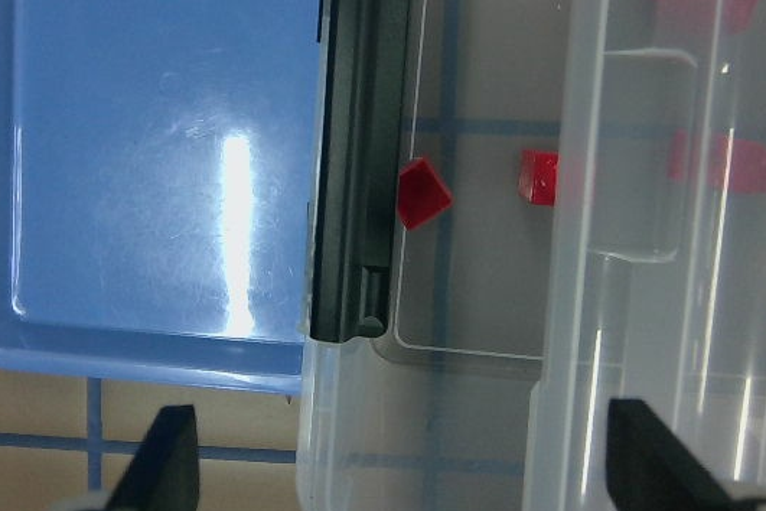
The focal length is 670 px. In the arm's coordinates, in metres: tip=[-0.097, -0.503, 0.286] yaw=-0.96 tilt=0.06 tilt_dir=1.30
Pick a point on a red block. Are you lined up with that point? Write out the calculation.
Red block: at (538, 165)
Going straight down, the gripper lands at: (388, 292)
Error right in the image ≈ 0.092 m
Error up in the image ≈ 0.044 m
Image right, in the arm's axes = (cos(yaw), sin(yaw)) = (cos(-0.96), sin(-0.96)) = (0.574, -0.819)
Image up, in the arm's axes = (-sin(yaw), cos(yaw)) = (0.819, 0.574)
Move = error right * image right + error up * image up = 0.092 * (0.574, -0.819) + 0.044 * (0.819, 0.574) = (0.089, -0.050) m
Target = tip + move = (-0.097, -0.503) + (0.089, -0.050) = (-0.008, -0.553) m
Distance to move = sqrt(0.089^2 + (-0.050)^2) = 0.102 m
Lined up (within 0.02 m)? 0.102 >= 0.02, so no
